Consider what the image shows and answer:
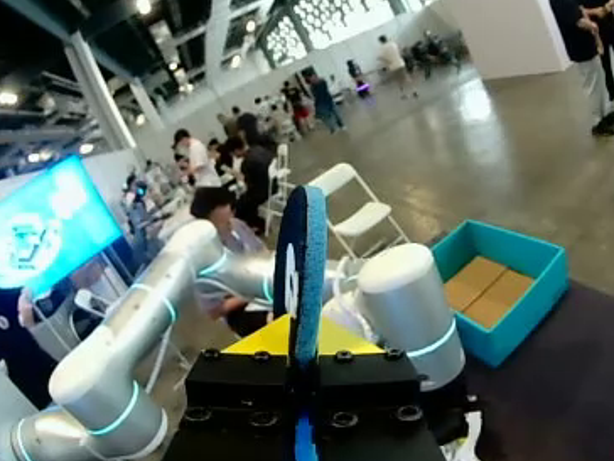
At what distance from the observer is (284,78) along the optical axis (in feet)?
23.110

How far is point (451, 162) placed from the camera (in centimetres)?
358.1

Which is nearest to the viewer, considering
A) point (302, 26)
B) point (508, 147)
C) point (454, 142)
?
point (508, 147)

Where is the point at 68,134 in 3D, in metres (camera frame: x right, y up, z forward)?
(-5.234, 1.933, 6.289)

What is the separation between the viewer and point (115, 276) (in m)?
4.117

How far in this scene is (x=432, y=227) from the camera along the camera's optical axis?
2806 millimetres

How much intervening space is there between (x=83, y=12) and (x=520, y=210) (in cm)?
732.4

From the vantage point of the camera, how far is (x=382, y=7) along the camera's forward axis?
666.5 cm

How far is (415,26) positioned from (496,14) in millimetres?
2563

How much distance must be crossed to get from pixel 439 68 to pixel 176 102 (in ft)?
19.841

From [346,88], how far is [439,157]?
13.715 ft

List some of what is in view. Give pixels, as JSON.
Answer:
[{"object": "black insole", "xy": [304, 252]}]

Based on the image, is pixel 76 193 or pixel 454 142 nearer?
pixel 76 193

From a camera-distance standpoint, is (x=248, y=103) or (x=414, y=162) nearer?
(x=414, y=162)

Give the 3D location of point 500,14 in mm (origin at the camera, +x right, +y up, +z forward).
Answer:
(3143, 3343, 4294)

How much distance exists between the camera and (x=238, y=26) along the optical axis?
6.817m

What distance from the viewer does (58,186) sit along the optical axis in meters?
1.879

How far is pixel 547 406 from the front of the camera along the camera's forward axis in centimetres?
54.0
